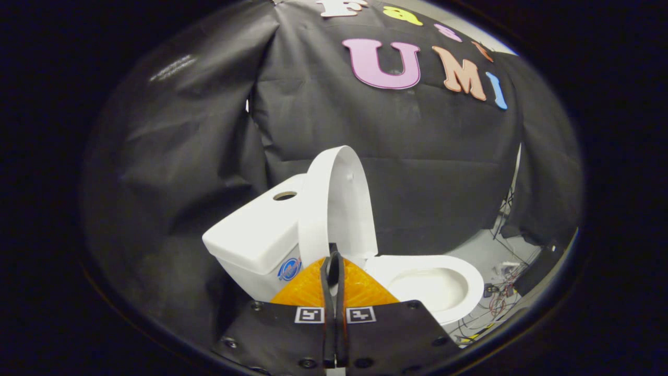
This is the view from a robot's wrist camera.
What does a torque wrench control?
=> How tightly a fastener is turned.
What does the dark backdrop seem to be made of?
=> It seems to be made of black fabric.
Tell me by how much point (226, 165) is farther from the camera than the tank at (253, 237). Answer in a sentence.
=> The gap is 14.9 cm.
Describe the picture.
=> A fisheye view shows a gripper in front of a white toilet with its lid raised, against a dark cloth backdrop with colorful letters on it.
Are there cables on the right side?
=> Yes, there are.
